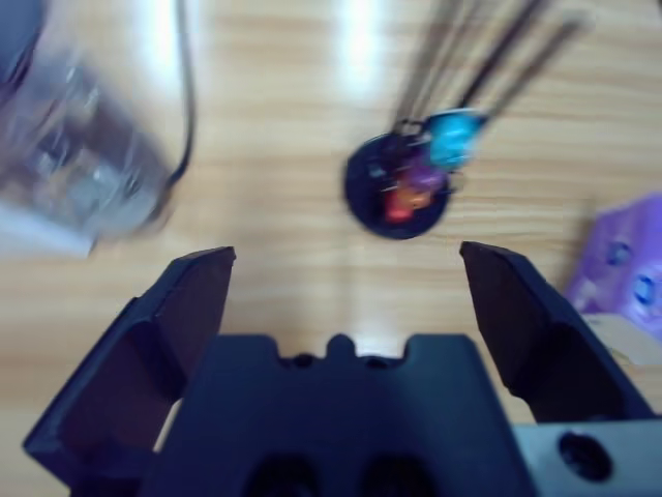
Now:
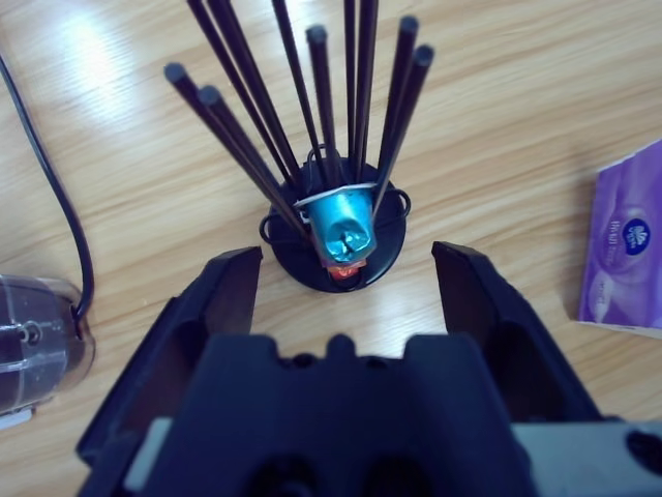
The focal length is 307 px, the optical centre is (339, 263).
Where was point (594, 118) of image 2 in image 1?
[606, 178]
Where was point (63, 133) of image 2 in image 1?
[202, 44]
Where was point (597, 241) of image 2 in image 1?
[587, 260]
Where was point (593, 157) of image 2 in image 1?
[598, 205]
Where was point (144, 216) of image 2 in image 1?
[248, 129]
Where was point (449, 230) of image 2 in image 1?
[480, 220]
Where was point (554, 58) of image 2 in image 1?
[588, 127]
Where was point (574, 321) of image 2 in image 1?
hidden
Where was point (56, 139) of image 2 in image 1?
[194, 47]
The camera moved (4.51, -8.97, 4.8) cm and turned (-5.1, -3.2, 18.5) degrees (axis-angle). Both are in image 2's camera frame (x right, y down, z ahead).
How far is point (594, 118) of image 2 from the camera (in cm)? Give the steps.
In image 1: (606, 178)
Lens distortion: small
Corrected for the turn = (606, 178) rotated by (5.1, 3.2, -18.5) degrees = (600, 51)
Disparity in y = 51 − 118 = -67 px
Pixels from centre = 51 − 263 = -212 px
Depth = (focal length × move down − pixels from centre × move ahead) ÷ disparity = (307 × (-8.97) − (-212) × 4.8) ÷ (-67) = (-2753.79 − (-1017.6)) ÷ (-67) = -1736.19 ÷ (-67) = 25.9 cm
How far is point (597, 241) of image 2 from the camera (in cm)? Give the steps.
In image 1: (587, 260)
Lens distortion: small
Corrected for the turn = (587, 260) rotated by (5.1, 3.2, -18.5) degrees = (602, 145)
Disparity in y = 145 − 241 = -96 px
Pixels from centre = 145 − 263 = -118 px
Depth = (focal length × move down − pixels from centre × move ahead) ÷ disparity = (307 × (-8.97) − (-118) × 4.8) ÷ (-96) = (-2753.79 − (-566.4)) ÷ (-96) = -2187.39 ÷ (-96) = 22.8 cm
